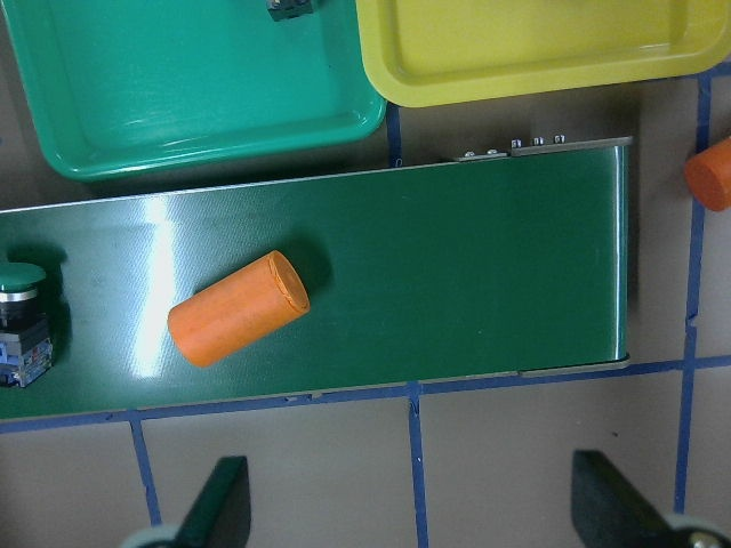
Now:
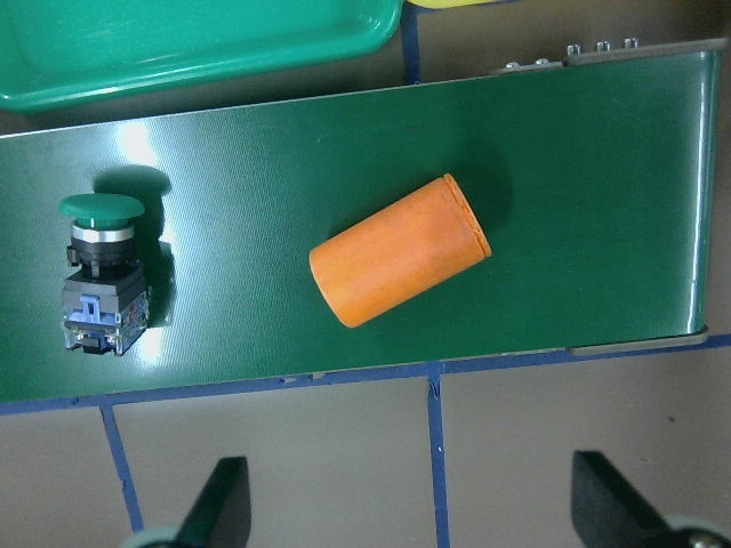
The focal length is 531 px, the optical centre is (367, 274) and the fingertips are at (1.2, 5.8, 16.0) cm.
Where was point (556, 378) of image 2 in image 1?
[516, 398]
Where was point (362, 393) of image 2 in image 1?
[353, 410]
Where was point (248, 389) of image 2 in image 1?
[257, 407]
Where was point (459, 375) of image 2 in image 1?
[435, 395]
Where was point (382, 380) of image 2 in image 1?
[370, 400]
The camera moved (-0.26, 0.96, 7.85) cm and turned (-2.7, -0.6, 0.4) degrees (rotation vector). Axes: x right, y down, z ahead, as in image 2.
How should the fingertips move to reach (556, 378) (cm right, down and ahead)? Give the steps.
Same point in image 1: (516, 398)
Lens distortion: small
With the camera's turn undone = (516, 398) rotated by (2.7, 0.6, -0.4) degrees = (521, 371)
Disparity in x = 521 − 556 = -35 px
Pixels from centre = 521 − 367 = 154 px
Depth = (focal length × move right − pixels from centre × move ahead) / disparity = (531 × (-0.26) − 154 × 7.85) / (-35) = (-138.06 − 1208.9) / (-35) = -1346.96 / (-35) = 38.5 cm
Right of the camera = (x − centre x) × depth / focal length = (556 − 367) × 38.5 / 531 = 13.7 cm
Down from the camera = (y − centre y) × depth / focal length = (378 − 274) × 38.5 / 531 = 7.5 cm
From the fingertips = (right, down, depth) − fingertips = (13.7, 7.5, 38.5) − (1.2, 5.8, 16.0) = (12.5, 1.7, 22.5) cm
If I closed now, would that point be between the fingertips? no
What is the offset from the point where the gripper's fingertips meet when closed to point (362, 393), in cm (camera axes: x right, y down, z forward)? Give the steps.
Same point in image 1: (353, 410)
Lens distortion: small
With the camera's turn undone = (353, 410) rotated by (2.7, 0.6, -0.4) degrees = (360, 384)
Disparity in y = 384 − 393 = -9 px, too small to triangulate
Estimated depth ≈ 39.1 cm
Right of the camera = (x − centre x) × depth / focal length = (362 − 367) × 39.1 / 531 = -0.4 cm
Down from the camera = (y − centre y) × depth / focal length = (393 − 274) × 39.1 / 531 = 8.8 cm
From the fingertips = (right, down, depth) − fingertips = (-0.4, 8.8, 39.1) − (1.2, 5.8, 16.0) = (-1.6, 3.0, 23.1) cm
If I closed now, would that point be between the fingertips? no
